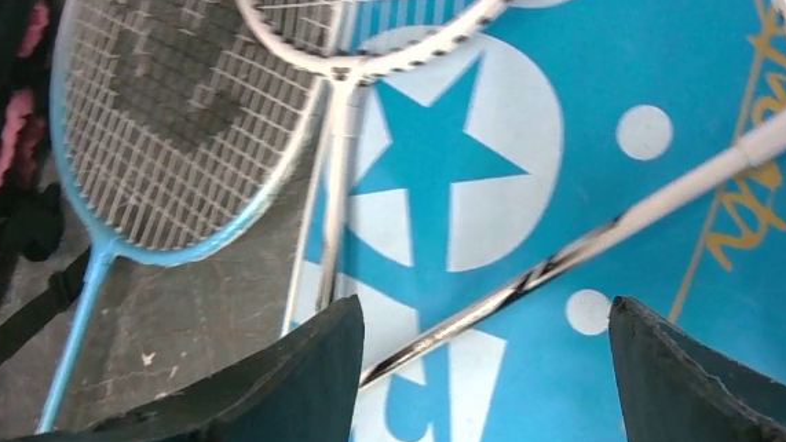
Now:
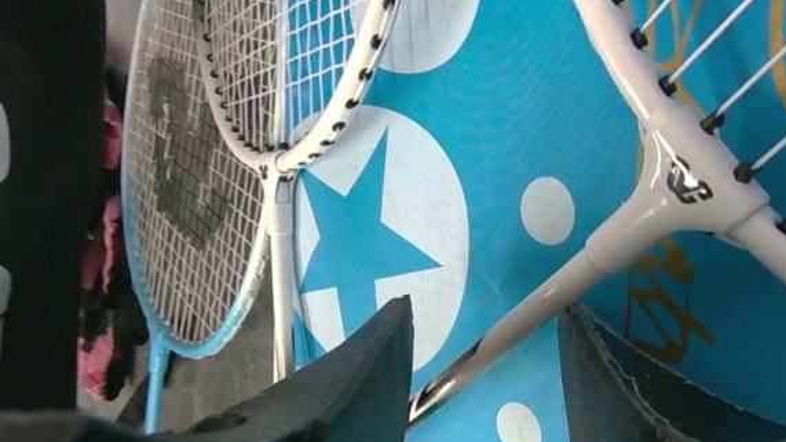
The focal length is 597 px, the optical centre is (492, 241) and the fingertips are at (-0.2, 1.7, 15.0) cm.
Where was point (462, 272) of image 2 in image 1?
[550, 180]
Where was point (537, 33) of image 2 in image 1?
out of view
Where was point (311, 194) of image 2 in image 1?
[384, 102]
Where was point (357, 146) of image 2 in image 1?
[445, 64]
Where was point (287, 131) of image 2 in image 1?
[355, 41]
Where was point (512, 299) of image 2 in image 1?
[600, 206]
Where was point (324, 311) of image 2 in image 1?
[383, 212]
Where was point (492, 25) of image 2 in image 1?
out of view
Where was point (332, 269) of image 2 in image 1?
[401, 172]
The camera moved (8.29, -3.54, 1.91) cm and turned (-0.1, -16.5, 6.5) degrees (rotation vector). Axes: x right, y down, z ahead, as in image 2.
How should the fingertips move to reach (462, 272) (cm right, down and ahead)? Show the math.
In image 1: (550, 180)
Lens distortion: small
Without the rotation = (550, 180) rotated by (0.1, 16.5, -6.5) degrees = (725, 158)
Parallax in x = 725 - 462 = 263 px
Pixels from centre = 725 - 492 = 233 px
Depth = (focal length * move right - pixels from centre * move ahead) / parallax = (597 * 8.29 - 233 * 1.91) / 263 = (4949.13 - 445.03) / 263 = 4504.1 / 263 = 17.1 cm
Right of the camera = (x - centre x) * depth / focal length = (462 - 492) * 17.1 / 597 = -0.9 cm
Down from the camera = (y - centre y) * depth / focal length = (272 - 241) * 17.1 / 597 = 0.9 cm
Offset = (right, down, depth) - fingertips = (-0.9, 0.9, 17.1) - (-0.2, 1.7, 15.0) = (-0.7, -0.8, 2.1) cm
Would closing now pinch that exact spot? no
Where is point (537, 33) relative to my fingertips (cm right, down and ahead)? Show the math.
In image 1: out of view, so can't triangulate
Depth ≈ 14.4 cm
Right of the camera = (x - centre x) * depth / focal length = (537 - 492) * 14.4 / 597 = 1.1 cm
Down from the camera = (y - centre y) * depth / focal length = (33 - 241) * 14.4 / 597 = -5.0 cm
Offset = (right, down, depth) - fingertips = (1.1, -5.0, 14.4) - (-0.2, 1.7, 15.0) = (1.3, -6.7, -0.6) cm
Would closing now pinch that exact spot? no
